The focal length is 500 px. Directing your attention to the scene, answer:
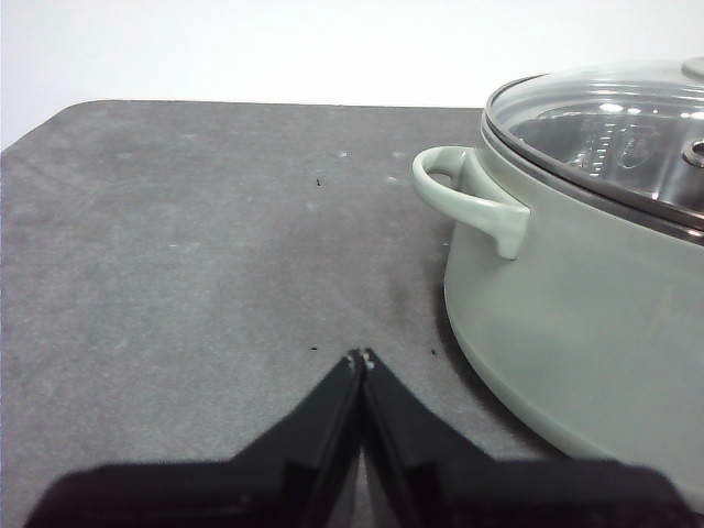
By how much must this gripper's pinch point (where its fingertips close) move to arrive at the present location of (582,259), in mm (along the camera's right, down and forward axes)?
(85, -29, 58)

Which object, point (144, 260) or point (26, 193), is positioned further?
point (26, 193)

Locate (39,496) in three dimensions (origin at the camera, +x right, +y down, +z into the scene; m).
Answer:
(-0.143, 0.104, 0.223)

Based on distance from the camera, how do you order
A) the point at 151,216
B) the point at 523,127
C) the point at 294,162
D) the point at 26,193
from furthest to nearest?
1. the point at 294,162
2. the point at 26,193
3. the point at 151,216
4. the point at 523,127

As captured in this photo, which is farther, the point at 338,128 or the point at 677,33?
the point at 677,33

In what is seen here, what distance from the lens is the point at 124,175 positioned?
0.51 metres

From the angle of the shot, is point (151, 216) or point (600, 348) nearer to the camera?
point (600, 348)

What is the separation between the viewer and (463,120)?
0.70 metres

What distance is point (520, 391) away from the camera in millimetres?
239

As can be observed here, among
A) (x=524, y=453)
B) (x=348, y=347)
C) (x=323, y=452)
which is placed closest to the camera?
(x=323, y=452)

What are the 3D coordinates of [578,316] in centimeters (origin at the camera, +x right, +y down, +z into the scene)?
(8.7, 2.1, 20.1)

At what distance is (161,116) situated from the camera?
26.54 inches

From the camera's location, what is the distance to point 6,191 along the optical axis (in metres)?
0.47

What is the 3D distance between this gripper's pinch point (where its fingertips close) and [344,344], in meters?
0.18

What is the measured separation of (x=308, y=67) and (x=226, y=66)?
0.12 meters

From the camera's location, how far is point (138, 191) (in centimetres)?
47.8

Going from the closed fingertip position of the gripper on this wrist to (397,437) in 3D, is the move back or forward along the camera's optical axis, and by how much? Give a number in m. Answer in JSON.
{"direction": "back", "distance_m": 0.047}

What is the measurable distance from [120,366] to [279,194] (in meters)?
0.24

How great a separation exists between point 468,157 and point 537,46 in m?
0.57

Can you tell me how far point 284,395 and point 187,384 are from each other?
2.16 inches

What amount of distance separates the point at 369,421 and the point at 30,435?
0.740 feet

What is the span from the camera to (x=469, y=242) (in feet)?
0.85

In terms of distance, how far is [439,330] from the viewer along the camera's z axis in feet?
1.07

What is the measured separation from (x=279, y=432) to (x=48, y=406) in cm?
23.5

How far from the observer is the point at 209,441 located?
0.25 metres

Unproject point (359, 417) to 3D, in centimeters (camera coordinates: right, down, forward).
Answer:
(0.0, 3.5, 11.6)

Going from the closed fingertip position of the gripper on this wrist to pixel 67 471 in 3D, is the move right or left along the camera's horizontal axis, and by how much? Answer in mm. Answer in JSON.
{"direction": "left", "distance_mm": 136}
